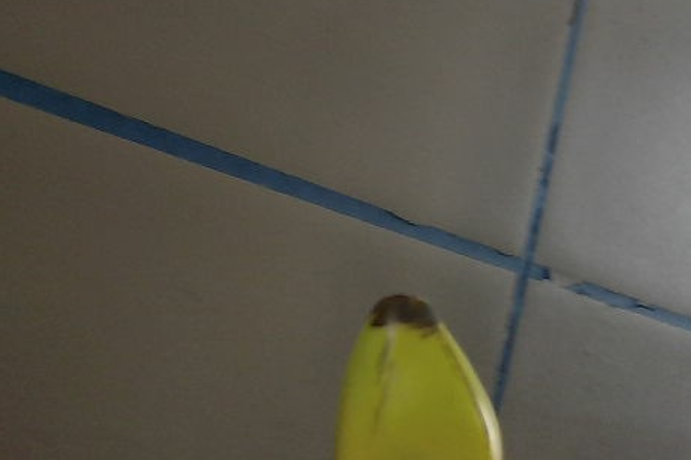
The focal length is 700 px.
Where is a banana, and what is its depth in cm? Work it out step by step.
Position in the image: (417, 435)
Edges: (340, 408), (492, 408)
Apparent size = 492 − 340 = 152 px
Real size ≈ 3.1 cm
Depth = focal length × real size ÷ apparent size = 700 × 3.1 ÷ 152 = 14.3 cm
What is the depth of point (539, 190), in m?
0.450
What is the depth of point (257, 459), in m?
0.343
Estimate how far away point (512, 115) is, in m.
0.433
